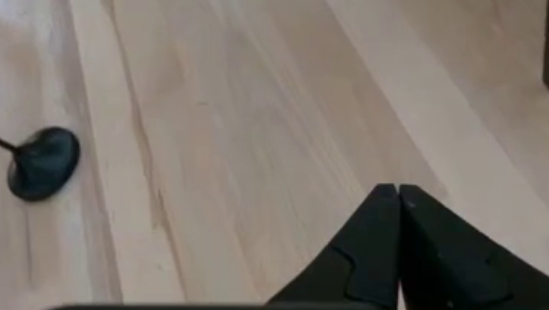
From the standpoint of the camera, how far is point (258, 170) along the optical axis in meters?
0.379

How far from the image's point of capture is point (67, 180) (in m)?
0.453

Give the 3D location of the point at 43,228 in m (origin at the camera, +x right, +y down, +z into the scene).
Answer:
(-0.188, 0.059, 0.442)

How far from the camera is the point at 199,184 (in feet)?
1.301

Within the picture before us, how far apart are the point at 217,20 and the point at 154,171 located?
6.00 inches

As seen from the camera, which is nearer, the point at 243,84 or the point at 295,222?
the point at 295,222

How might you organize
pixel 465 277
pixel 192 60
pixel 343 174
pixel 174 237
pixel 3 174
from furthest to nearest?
pixel 3 174, pixel 192 60, pixel 174 237, pixel 343 174, pixel 465 277

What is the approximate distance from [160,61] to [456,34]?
0.880 feet

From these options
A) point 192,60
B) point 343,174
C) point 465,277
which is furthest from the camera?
point 192,60

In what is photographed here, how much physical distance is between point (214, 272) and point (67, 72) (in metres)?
0.279

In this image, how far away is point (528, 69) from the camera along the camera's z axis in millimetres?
323

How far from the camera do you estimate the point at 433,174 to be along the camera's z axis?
1.057 ft

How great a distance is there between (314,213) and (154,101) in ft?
0.630

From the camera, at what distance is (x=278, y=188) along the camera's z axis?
366 millimetres

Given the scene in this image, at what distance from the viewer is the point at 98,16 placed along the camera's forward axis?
539 mm

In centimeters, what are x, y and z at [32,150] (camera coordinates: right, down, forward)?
(-20.7, -0.5, 46.1)

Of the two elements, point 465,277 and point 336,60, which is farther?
point 336,60

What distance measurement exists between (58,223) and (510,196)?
0.354 m

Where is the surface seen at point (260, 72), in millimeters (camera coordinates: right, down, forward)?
(-11, -70, 418)

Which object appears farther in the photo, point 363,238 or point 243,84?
point 243,84

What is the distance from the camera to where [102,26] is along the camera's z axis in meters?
0.528

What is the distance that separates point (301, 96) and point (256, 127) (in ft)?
0.140

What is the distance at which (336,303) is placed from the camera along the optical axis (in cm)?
5.9
